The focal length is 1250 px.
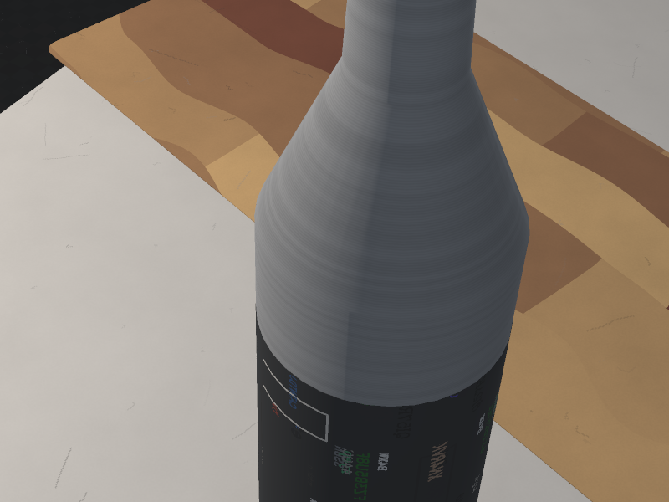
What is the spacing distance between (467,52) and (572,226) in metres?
0.332

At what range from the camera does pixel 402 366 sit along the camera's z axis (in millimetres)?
330

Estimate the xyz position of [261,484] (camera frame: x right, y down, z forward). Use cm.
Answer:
(-2.4, 7.8, 41.7)

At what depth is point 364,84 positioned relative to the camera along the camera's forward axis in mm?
298

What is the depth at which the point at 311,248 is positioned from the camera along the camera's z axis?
318mm

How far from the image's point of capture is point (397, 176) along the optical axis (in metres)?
0.303

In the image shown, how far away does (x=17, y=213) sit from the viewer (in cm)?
61.0

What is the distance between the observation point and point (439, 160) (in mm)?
303

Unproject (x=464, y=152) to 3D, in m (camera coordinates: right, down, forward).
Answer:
(0.032, -0.024, 0.307)

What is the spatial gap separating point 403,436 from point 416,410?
12 mm

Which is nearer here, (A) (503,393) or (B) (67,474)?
(B) (67,474)

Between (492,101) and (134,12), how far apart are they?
0.219m

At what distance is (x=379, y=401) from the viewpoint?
341 mm

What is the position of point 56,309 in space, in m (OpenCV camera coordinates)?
(-0.126, 0.027, 0.566)

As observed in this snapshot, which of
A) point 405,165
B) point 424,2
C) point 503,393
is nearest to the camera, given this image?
point 424,2

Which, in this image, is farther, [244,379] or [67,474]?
[244,379]

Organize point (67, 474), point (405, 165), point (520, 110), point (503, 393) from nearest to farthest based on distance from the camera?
point (405, 165) < point (67, 474) < point (503, 393) < point (520, 110)

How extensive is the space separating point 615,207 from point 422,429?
0.307 metres

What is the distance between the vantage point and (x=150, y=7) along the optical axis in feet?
2.426

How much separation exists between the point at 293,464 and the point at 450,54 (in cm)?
14.7

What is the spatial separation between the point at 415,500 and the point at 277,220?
0.105m

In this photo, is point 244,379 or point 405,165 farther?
point 244,379

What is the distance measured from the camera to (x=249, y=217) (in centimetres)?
61.3
